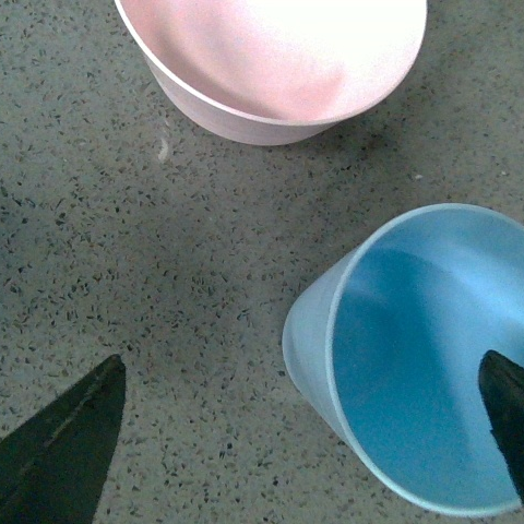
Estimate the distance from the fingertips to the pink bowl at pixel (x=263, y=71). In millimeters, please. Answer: 149
